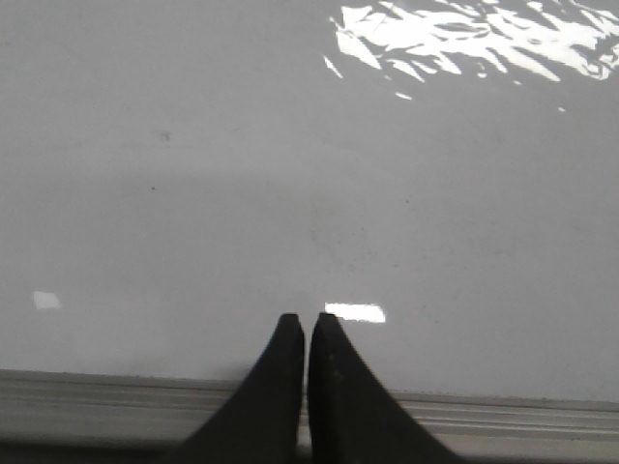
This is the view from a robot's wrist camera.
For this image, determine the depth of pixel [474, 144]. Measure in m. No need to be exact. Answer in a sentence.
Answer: The distance from the camera to pixel [474, 144] is 0.16 metres.
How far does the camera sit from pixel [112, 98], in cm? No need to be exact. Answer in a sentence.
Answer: Seen from the camera, pixel [112, 98] lies at a depth of 16 centimetres.
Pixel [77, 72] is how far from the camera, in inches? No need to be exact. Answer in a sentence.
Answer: The distance from the camera to pixel [77, 72] is 6 inches.
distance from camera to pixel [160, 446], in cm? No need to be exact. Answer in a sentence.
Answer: In camera coordinates, pixel [160, 446] has a depth of 14 centimetres.
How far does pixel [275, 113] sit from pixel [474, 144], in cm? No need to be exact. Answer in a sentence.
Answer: A straight line from pixel [474, 144] to pixel [275, 113] would be 7 centimetres long.
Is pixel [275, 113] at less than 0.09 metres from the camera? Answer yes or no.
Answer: No
